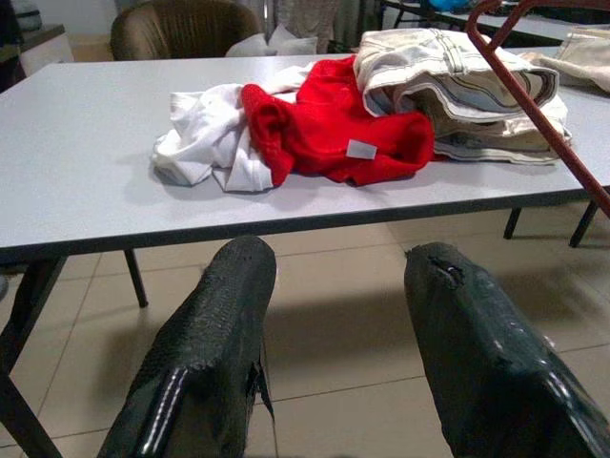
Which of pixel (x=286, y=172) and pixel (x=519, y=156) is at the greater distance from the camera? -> pixel (x=519, y=156)
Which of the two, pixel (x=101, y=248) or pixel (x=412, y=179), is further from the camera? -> pixel (x=412, y=179)
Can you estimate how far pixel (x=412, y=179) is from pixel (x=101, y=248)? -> approximately 29.6 centimetres
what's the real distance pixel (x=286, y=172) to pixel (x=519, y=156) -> approximately 27.5 centimetres
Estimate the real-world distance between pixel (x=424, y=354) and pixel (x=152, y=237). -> approximately 27.8 centimetres
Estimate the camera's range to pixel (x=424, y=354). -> approximately 9.1 centimetres
